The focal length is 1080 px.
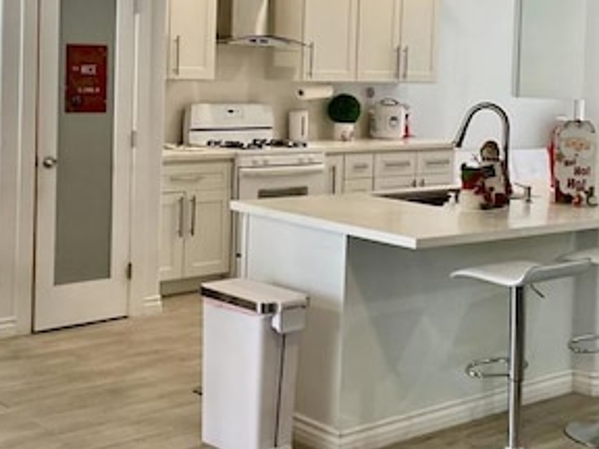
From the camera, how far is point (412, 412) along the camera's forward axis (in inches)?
168

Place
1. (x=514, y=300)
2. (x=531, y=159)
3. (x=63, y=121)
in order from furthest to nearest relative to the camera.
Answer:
(x=531, y=159)
(x=63, y=121)
(x=514, y=300)

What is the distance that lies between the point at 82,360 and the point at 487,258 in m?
1.95

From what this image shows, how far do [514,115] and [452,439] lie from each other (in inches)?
202

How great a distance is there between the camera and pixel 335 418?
4021mm

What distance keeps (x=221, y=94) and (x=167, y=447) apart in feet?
11.7

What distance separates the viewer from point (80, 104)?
18.3ft

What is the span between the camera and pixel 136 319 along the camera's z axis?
5916 millimetres

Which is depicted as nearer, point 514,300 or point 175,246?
point 514,300

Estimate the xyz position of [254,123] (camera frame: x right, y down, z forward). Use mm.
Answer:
(-297, -672, 7165)

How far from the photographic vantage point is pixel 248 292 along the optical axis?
3.92 meters

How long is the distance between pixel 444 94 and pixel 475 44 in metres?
0.55

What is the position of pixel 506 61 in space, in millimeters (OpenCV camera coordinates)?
(1741, -1374, 9042)

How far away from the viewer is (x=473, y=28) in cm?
876

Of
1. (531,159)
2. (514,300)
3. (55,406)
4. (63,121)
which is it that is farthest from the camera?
(531,159)

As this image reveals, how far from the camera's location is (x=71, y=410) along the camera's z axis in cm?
443

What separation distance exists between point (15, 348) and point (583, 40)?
3.03 m

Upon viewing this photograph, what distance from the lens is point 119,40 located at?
222 inches

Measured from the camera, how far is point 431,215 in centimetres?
420

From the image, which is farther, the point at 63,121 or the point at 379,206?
the point at 63,121

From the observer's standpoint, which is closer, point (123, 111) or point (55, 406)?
point (55, 406)

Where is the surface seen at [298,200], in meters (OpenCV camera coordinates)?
(0.00, -0.10, 4.38)

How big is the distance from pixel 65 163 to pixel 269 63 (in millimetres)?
2240
